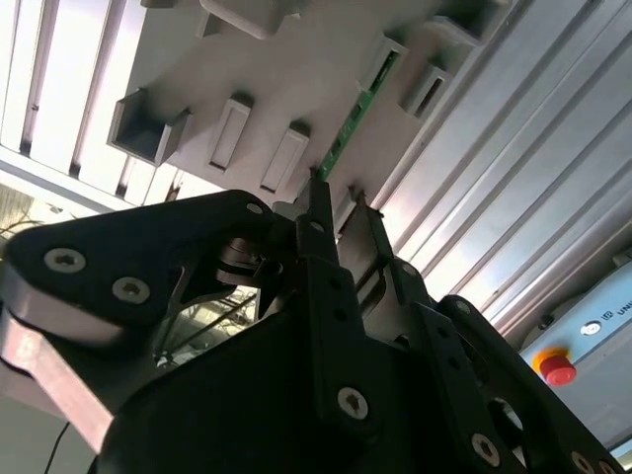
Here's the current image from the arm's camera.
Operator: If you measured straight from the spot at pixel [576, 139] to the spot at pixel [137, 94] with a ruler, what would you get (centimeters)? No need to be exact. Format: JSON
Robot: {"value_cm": 33}
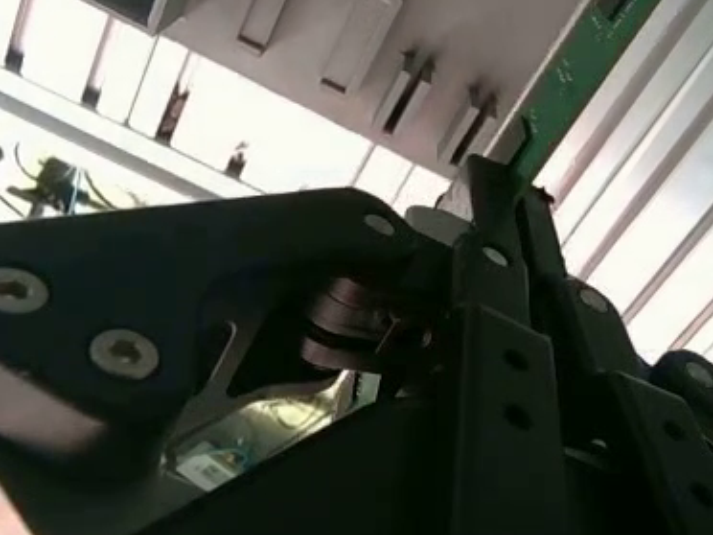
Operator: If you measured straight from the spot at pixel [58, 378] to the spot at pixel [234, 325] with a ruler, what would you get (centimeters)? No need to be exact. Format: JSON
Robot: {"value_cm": 3}
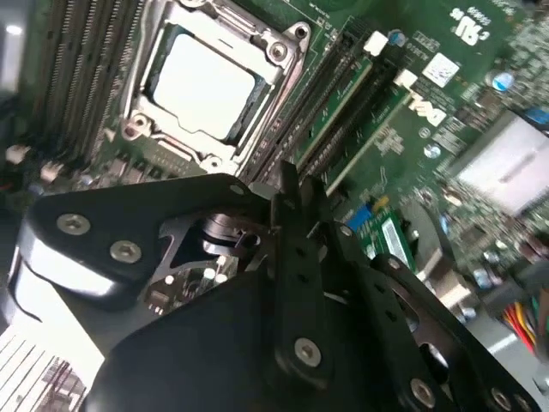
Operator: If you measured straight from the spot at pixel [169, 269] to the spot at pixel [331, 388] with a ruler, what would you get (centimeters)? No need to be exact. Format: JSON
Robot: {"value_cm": 6}
